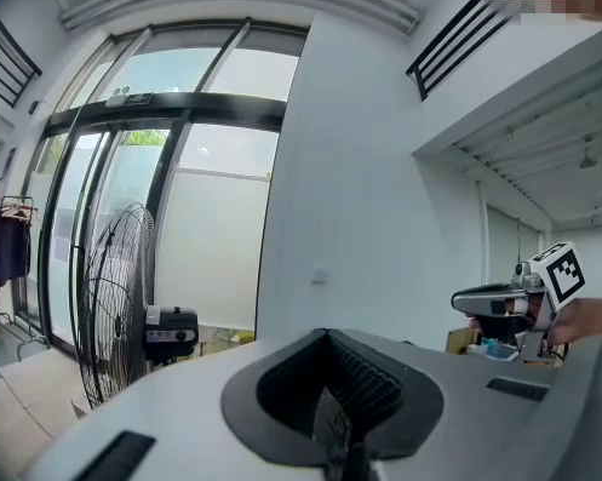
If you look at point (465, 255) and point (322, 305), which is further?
point (465, 255)

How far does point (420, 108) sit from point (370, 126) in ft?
1.83

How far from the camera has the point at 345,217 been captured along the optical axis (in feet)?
3.92

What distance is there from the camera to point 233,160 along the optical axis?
1.44 metres

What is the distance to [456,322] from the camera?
4.182ft

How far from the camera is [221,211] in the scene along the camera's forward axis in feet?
4.55

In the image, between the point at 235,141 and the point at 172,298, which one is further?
the point at 235,141

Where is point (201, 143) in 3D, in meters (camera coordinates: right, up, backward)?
(-0.877, 0.824, -1.417)

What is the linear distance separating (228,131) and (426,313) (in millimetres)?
2311

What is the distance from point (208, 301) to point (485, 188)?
10.377 feet

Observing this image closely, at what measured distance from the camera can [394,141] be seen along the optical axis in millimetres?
1325

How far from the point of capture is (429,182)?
135.3 cm

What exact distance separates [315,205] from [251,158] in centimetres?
75.3

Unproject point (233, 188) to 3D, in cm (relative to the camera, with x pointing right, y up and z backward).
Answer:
(-54.5, 41.0, -141.8)

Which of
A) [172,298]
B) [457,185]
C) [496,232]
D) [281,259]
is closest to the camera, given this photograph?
[281,259]

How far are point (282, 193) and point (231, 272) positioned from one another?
0.69m

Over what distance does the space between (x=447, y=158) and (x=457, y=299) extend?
1.94 meters

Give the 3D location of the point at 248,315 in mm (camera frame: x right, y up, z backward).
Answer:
(-400, -559, -1323)

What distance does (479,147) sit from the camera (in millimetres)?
1256

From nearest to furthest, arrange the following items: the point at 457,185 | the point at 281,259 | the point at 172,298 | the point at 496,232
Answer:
the point at 281,259 < the point at 172,298 < the point at 457,185 < the point at 496,232

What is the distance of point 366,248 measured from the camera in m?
1.20

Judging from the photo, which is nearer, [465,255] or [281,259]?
[281,259]

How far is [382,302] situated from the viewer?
117.8 centimetres
